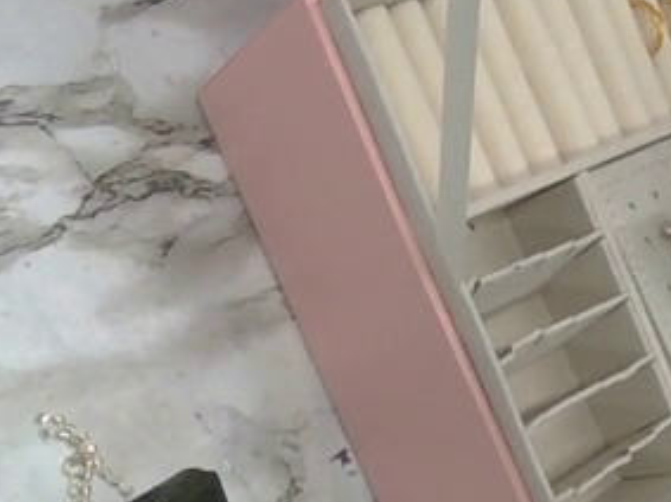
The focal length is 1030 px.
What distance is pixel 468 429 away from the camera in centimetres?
27.0

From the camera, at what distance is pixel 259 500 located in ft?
1.029

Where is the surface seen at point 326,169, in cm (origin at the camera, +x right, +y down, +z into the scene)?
(-0.1, -2.2, 28.7)

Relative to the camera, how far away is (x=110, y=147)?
0.320m

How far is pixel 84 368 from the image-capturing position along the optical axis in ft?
0.987

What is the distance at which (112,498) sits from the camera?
0.969 ft

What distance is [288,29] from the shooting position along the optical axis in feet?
0.915

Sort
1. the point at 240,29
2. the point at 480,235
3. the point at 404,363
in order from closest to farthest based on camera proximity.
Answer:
the point at 404,363 → the point at 480,235 → the point at 240,29

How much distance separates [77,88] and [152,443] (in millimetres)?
105

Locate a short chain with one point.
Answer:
(77,470)

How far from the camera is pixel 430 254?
26.1cm

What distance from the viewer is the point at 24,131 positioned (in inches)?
12.20

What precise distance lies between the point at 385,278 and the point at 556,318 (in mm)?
69

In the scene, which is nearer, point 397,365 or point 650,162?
point 397,365

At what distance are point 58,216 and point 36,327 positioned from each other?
0.032m

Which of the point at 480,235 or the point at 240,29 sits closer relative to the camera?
the point at 480,235

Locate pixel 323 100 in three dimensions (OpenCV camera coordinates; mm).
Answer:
(-2, -38, 277)

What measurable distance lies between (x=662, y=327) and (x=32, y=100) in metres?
0.193
